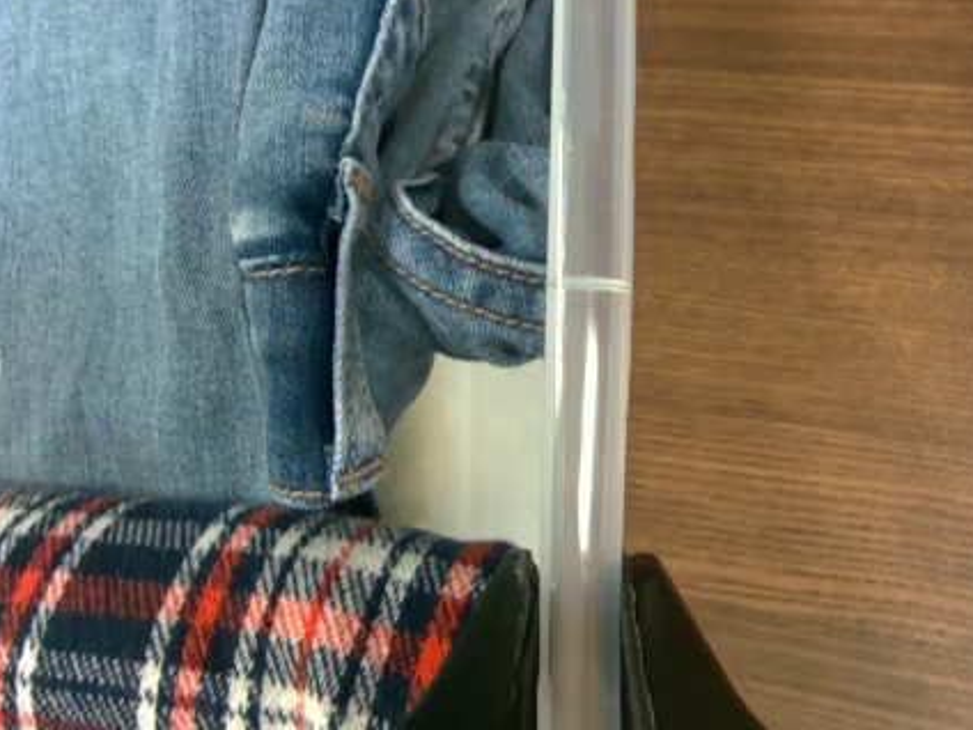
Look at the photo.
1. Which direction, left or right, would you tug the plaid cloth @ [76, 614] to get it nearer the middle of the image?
right
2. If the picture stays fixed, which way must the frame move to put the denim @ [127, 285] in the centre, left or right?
left
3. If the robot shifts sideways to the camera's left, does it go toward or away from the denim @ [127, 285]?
toward
